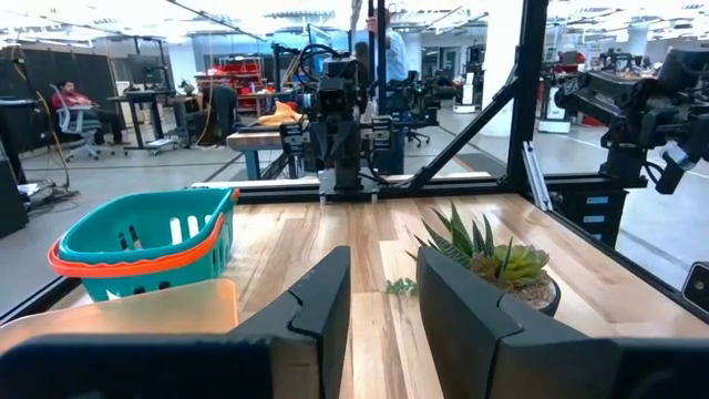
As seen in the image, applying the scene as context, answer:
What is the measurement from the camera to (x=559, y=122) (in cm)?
443.4

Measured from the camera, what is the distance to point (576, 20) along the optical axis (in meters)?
4.000

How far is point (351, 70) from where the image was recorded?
60.2cm

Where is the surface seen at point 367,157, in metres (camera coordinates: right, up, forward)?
(0.021, 0.090, 0.729)

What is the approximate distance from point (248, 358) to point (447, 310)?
54mm

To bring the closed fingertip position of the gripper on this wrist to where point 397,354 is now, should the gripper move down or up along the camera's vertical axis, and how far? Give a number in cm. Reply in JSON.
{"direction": "down", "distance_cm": 12.6}

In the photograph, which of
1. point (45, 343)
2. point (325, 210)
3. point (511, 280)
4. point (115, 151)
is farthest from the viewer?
point (115, 151)

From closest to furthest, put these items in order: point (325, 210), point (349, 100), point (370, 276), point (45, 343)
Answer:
point (45, 343) → point (370, 276) → point (349, 100) → point (325, 210)

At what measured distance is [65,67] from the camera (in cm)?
407.3

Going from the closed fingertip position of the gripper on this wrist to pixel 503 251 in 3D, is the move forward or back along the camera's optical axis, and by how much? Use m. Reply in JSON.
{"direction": "forward", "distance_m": 0.218}

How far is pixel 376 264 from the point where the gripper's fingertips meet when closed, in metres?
0.400

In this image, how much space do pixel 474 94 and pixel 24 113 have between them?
187.43 inches

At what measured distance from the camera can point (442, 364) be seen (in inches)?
3.30

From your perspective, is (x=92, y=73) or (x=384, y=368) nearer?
(x=384, y=368)

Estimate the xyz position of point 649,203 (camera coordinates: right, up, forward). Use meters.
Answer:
(2.287, -0.006, 2.770)

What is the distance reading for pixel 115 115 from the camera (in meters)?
4.561

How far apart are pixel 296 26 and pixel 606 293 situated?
4962 millimetres

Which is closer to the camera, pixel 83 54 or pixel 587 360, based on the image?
pixel 587 360

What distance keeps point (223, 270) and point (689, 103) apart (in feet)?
2.820

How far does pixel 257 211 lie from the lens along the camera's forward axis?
0.726 m

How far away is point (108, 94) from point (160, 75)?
0.685 metres

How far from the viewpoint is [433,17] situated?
13.775 feet

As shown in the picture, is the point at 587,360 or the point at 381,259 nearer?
the point at 587,360

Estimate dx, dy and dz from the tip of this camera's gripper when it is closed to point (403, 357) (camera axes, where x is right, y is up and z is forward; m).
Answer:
(0.034, -0.128, 0.229)

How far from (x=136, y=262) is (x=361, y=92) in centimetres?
44.2

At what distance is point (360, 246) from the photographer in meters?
0.554

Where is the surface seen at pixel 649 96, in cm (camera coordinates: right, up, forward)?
(58.1, 20.9, 70.4)
